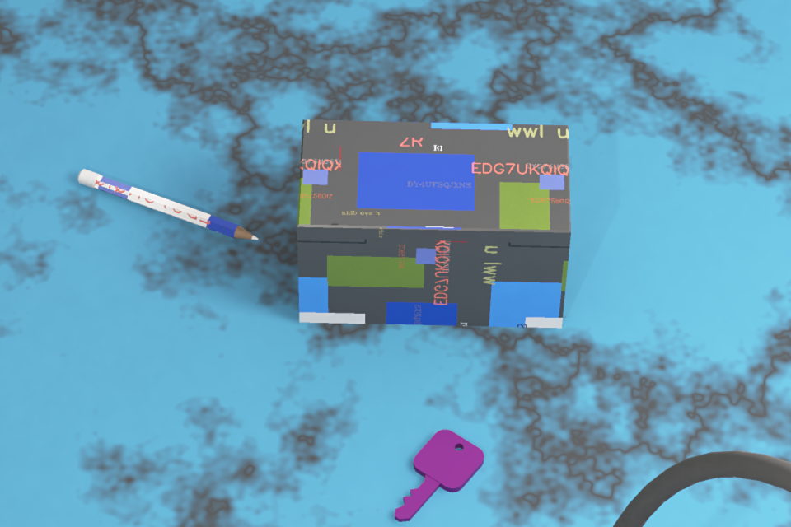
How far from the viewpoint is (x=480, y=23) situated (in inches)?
54.06

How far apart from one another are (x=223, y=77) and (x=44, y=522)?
0.27 m

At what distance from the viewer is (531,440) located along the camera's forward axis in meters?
1.22

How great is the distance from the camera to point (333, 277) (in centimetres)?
123.0

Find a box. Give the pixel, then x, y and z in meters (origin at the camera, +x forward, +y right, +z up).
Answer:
(433, 223), at (1.203, 0.017, 0.017)

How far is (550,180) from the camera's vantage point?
1.22m

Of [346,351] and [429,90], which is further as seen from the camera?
[429,90]

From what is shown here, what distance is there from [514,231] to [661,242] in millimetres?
113

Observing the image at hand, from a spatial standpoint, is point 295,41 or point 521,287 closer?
point 521,287

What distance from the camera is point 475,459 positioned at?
3.965 ft

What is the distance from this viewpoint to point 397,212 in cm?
120.6

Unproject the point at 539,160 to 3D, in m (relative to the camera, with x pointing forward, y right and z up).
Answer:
(1.225, 0.064, 0.046)

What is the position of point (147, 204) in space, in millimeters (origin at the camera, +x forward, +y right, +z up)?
(1294, -117, 28)

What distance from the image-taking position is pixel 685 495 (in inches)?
47.33

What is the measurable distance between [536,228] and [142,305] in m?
0.19

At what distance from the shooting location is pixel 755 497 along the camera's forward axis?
1202 mm

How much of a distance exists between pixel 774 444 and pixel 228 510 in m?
0.24
